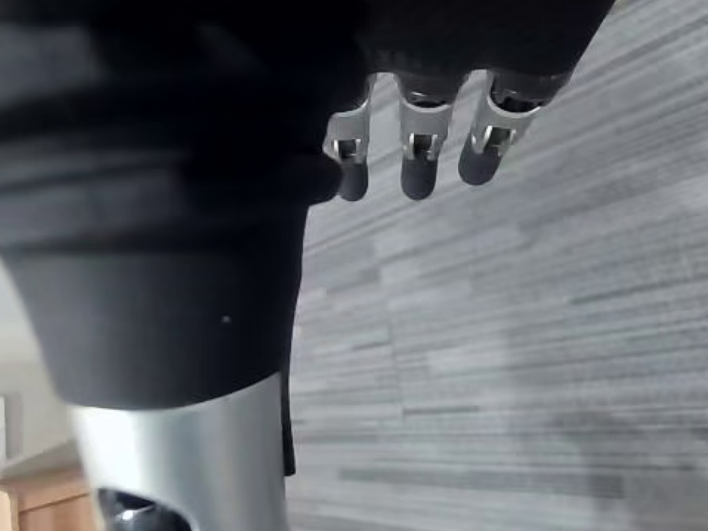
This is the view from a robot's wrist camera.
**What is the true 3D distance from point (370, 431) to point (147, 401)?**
85.9 centimeters

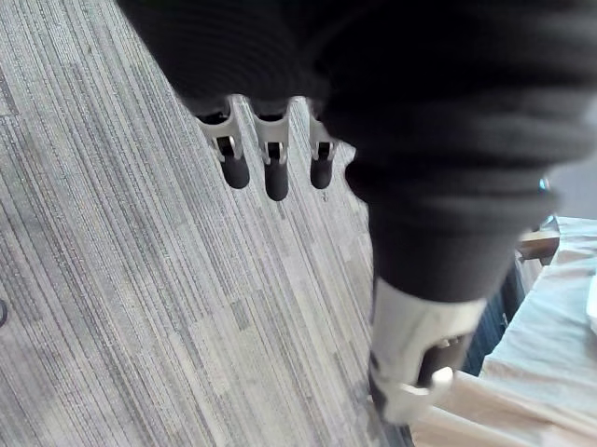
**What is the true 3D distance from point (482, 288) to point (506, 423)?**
88.7 centimeters

